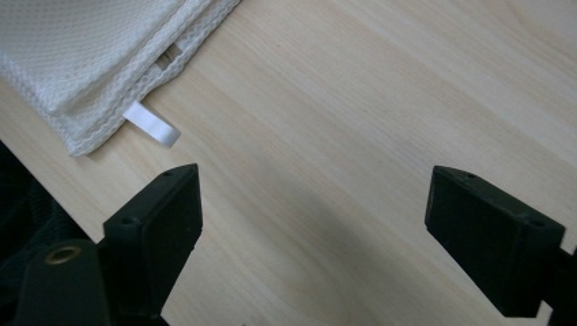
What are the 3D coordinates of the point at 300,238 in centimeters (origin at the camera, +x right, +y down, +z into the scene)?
(0.6, 3.8, 14.9)

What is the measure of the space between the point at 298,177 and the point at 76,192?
0.413 feet

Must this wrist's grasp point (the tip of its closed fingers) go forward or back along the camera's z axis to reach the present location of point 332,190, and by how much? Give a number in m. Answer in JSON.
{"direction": "forward", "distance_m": 0.040}

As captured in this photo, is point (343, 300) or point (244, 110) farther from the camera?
point (244, 110)

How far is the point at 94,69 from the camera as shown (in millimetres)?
148

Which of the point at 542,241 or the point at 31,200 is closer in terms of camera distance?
the point at 542,241

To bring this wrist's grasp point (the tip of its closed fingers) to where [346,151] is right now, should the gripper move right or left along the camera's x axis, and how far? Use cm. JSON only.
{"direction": "right", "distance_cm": 2.2}

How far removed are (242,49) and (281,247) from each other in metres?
0.113

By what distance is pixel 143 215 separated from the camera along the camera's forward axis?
6.6 cm

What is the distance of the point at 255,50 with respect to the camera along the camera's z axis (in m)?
0.170

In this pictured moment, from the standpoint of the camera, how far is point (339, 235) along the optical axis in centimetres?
14.8

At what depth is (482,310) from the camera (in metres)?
0.136

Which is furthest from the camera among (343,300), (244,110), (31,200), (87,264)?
(31,200)

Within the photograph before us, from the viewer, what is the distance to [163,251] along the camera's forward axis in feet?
0.237

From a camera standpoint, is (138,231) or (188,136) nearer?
(138,231)

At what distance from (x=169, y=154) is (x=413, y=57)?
0.144m

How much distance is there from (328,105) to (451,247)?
96 millimetres

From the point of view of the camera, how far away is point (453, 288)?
13.9 centimetres

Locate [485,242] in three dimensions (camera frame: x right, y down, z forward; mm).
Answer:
(50, 20, 74)

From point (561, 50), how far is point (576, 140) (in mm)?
48

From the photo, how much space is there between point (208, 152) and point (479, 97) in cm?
14.6

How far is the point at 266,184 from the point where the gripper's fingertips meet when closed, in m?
0.048

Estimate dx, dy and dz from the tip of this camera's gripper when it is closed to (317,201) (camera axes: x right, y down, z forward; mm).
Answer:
(7, 11, 39)

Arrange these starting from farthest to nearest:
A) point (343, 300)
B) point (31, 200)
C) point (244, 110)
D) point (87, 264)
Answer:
point (31, 200) > point (244, 110) > point (343, 300) > point (87, 264)

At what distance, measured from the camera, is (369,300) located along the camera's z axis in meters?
0.141

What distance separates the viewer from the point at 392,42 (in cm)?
16.3

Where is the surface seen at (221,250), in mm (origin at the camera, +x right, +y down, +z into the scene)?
(-34, 45, 152)
